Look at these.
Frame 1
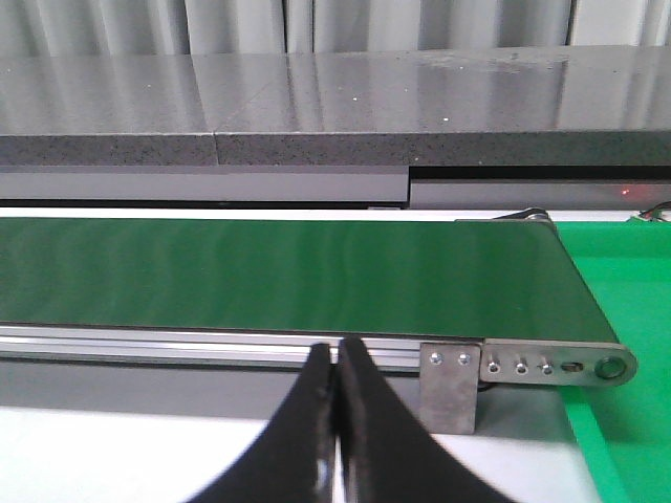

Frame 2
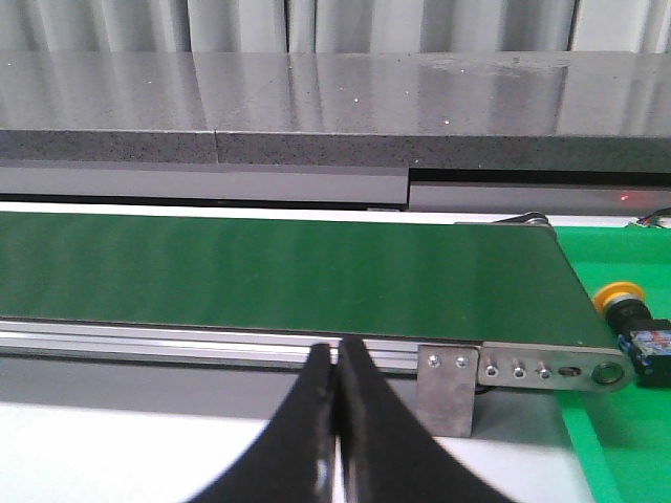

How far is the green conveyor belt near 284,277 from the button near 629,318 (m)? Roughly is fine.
0.25

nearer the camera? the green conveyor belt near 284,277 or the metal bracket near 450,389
metal bracket

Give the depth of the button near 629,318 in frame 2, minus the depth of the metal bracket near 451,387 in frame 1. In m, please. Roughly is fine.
0.07

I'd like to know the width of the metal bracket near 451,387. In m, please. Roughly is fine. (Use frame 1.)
0.03

